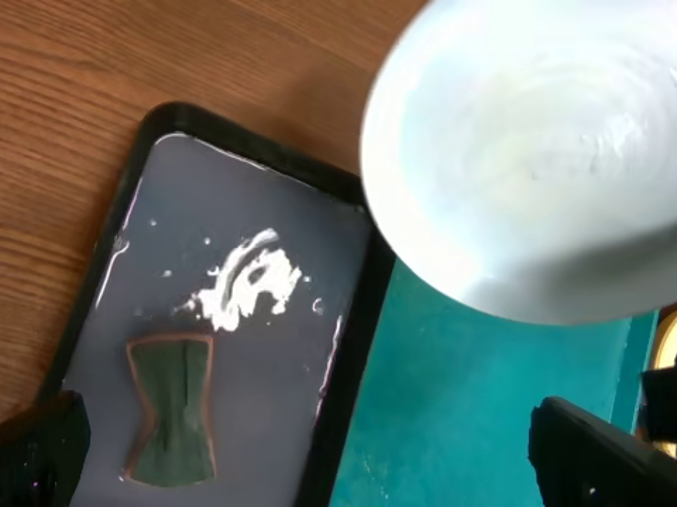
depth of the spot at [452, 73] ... 21 cm
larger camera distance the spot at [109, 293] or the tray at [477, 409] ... the tray at [477, 409]
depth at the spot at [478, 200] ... 26 cm
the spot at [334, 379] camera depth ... 33 cm
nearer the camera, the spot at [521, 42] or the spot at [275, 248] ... the spot at [521, 42]
